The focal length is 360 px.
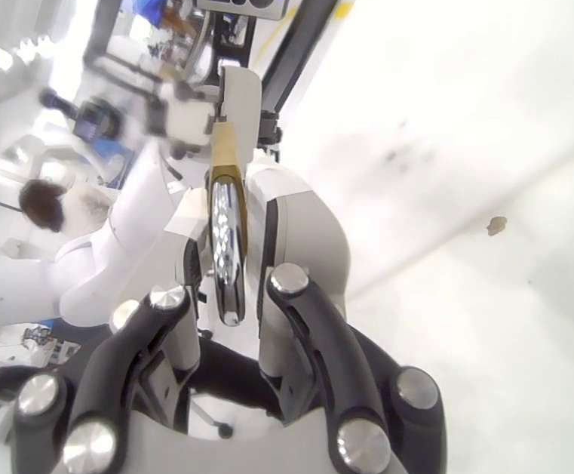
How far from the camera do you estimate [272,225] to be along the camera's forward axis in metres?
0.099

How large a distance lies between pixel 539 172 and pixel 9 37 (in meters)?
5.785

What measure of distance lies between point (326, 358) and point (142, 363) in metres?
0.039

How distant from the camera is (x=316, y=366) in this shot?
0.252 feet

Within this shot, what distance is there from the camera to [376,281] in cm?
33.0

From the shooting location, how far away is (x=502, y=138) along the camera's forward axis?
10.44 inches

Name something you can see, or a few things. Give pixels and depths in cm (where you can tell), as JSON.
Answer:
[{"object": "lock", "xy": [220, 164]}, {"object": "glossy chromed shackle", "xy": [224, 247], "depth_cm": 10.5}]

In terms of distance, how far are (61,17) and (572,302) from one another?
5.852m

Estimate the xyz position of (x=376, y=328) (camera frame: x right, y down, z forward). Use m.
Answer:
(0.072, 0.075, 0.313)

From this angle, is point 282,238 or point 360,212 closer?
point 282,238

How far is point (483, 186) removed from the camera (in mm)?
268

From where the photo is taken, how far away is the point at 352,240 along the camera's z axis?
14.67 inches

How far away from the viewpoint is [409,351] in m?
0.281

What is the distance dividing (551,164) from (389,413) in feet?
0.734

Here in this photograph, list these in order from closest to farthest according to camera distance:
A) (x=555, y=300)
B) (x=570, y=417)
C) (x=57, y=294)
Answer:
(x=570, y=417) < (x=555, y=300) < (x=57, y=294)

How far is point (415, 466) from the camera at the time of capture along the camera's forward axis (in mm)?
69

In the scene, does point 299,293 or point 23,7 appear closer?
point 299,293

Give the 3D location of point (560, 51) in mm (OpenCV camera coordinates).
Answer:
(183, -123, 243)
